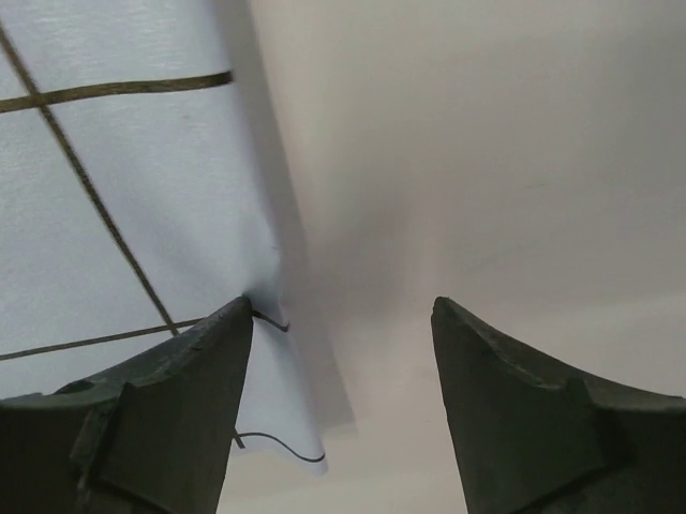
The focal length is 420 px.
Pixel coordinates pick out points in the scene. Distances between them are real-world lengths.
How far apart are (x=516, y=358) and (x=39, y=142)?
0.413 ft

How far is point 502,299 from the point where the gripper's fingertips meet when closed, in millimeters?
68

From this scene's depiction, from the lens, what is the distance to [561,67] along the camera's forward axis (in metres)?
0.112

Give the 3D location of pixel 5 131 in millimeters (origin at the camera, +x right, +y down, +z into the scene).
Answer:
(-84, -31, 102)

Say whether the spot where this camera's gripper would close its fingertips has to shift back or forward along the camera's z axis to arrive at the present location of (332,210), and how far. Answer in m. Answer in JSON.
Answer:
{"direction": "back", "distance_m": 0.019}

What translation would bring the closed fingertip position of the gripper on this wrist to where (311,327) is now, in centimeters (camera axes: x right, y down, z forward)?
(-1.2, 1.0, 1.3)

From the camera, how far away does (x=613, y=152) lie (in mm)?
132

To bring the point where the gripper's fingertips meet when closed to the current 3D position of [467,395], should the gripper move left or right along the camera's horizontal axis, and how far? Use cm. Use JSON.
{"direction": "right", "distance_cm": 3.3}

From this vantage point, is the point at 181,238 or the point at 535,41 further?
the point at 181,238

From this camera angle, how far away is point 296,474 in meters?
0.243

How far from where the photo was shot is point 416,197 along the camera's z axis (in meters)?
0.132

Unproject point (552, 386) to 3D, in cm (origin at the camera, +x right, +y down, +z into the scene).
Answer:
(3.6, 2.3, 7.3)

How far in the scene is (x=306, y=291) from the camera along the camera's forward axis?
5.90 inches

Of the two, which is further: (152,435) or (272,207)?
(272,207)

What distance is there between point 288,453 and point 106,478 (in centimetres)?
16.4

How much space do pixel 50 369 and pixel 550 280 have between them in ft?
0.646

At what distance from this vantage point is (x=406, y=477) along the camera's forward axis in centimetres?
26.9

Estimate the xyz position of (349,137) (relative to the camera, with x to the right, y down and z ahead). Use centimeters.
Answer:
(0.1, -3.3, 11.6)

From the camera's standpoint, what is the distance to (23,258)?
0.125 metres

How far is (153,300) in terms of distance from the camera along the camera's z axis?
0.468 feet

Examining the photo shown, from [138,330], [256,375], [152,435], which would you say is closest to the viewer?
[152,435]

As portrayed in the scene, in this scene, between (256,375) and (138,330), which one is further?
(256,375)

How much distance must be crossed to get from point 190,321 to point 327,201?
0.069 meters

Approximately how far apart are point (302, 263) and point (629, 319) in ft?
0.516

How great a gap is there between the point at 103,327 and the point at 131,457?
0.098m

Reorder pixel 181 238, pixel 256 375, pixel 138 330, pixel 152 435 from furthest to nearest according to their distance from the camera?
1. pixel 256 375
2. pixel 138 330
3. pixel 181 238
4. pixel 152 435

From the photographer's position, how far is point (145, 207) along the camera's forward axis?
0.394 feet
